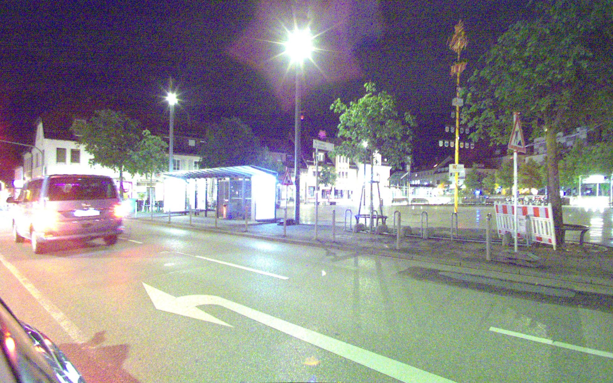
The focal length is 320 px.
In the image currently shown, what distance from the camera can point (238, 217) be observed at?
18.2 m

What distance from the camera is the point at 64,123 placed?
34.5 metres

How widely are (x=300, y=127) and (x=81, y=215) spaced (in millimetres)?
8986

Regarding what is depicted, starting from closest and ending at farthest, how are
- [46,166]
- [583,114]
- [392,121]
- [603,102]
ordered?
[603,102], [583,114], [392,121], [46,166]

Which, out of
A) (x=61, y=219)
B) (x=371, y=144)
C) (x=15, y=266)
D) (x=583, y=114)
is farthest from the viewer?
(x=371, y=144)

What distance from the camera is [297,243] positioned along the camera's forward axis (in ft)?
30.9

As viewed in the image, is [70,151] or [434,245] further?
[70,151]

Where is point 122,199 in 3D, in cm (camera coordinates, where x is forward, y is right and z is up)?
(827, -466, -24)

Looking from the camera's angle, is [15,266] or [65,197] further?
[65,197]

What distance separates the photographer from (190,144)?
41718 mm

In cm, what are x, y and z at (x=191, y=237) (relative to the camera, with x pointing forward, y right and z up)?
(1095, -379, -157)

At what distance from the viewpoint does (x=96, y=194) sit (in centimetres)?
779

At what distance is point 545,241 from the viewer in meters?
7.90

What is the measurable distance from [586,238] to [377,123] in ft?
22.9

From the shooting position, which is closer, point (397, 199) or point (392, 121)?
point (392, 121)

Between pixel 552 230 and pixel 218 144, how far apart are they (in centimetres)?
2852

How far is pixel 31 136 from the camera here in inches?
1754

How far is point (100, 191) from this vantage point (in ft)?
25.9

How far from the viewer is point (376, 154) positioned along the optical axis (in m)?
12.2

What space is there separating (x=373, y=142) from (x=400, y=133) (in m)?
0.95

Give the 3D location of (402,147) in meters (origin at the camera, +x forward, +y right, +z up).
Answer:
(11.09, 3.50, 1.46)

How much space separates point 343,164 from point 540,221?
50.2m

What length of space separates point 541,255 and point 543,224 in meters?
2.43
